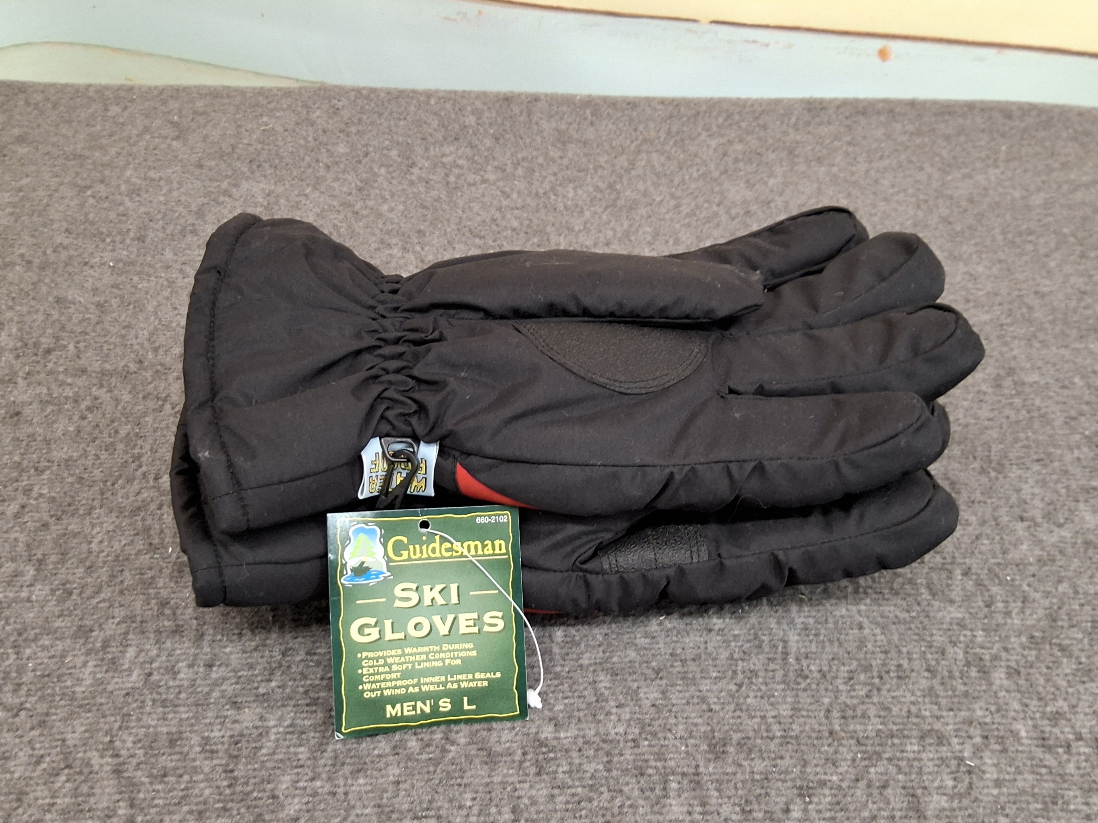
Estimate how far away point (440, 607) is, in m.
0.260
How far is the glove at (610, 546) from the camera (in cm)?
31.1
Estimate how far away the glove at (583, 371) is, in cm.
29.4
